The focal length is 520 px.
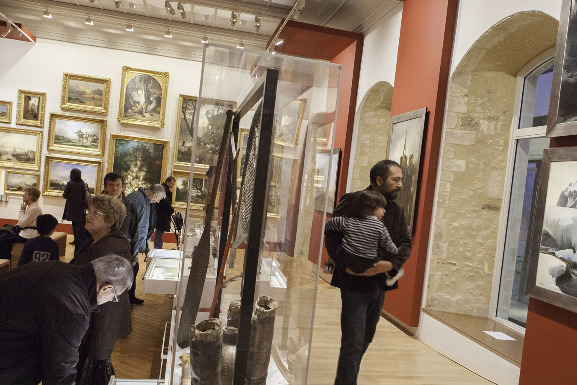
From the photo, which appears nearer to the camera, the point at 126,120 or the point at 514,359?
the point at 514,359

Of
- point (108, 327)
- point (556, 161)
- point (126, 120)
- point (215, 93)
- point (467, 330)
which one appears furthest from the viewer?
point (126, 120)

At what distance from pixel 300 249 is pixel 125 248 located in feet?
5.94

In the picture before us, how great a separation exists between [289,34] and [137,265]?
729 centimetres

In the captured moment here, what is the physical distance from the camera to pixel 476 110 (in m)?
6.79

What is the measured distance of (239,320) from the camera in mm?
2085

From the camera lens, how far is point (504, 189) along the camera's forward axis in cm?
689

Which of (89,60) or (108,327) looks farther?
(89,60)

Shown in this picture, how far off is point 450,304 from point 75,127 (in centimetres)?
1139

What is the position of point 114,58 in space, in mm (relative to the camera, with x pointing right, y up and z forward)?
(-4623, 3565, 14559)

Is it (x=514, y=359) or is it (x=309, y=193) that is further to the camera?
(x=514, y=359)

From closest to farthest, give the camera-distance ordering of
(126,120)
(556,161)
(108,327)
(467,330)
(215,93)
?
(215,93) < (108,327) < (556,161) < (467,330) < (126,120)

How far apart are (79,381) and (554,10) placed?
5064mm

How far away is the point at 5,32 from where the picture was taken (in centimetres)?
1339

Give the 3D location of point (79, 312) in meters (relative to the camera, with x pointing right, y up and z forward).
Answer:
(-0.90, -0.52, 2.31)

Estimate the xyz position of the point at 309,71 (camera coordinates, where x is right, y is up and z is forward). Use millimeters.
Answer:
(86, 474, 2089)

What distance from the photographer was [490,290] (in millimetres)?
6951

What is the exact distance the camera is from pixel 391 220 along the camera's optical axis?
3.89 metres

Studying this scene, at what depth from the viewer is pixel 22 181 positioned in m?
14.3

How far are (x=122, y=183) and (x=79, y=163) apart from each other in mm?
8974

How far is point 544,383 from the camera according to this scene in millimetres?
4148

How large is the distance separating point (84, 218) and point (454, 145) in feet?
18.9

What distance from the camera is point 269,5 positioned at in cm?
1240
